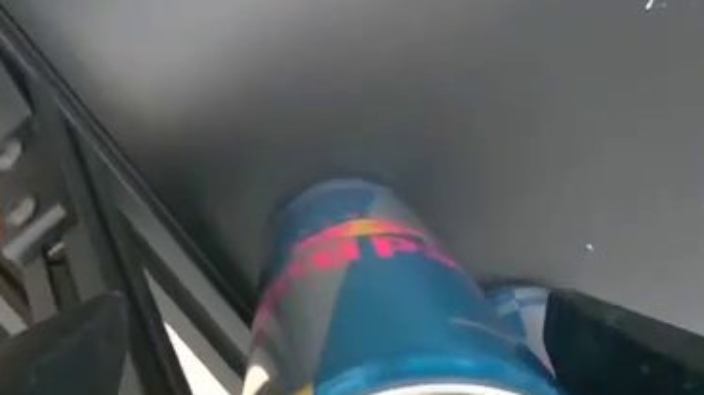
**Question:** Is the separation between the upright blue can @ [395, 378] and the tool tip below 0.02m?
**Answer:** no

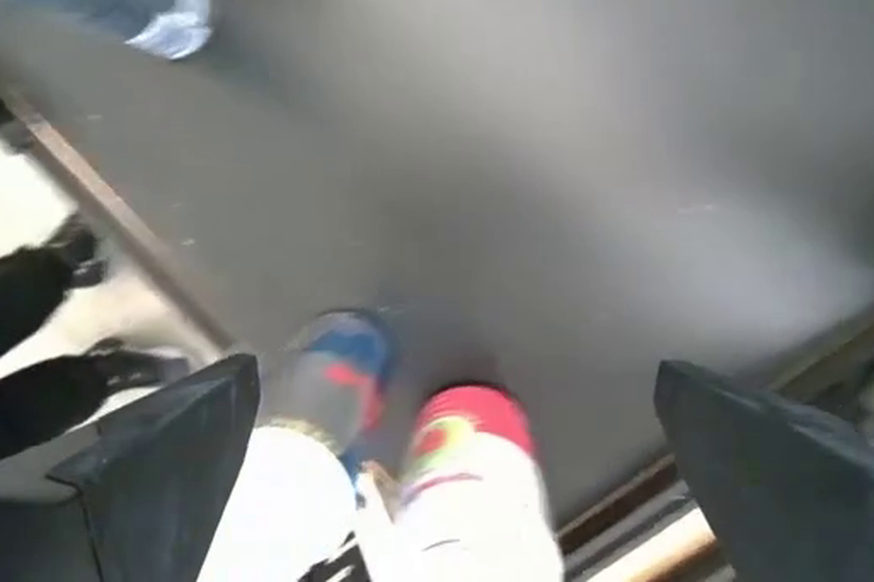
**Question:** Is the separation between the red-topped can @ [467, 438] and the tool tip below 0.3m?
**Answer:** yes

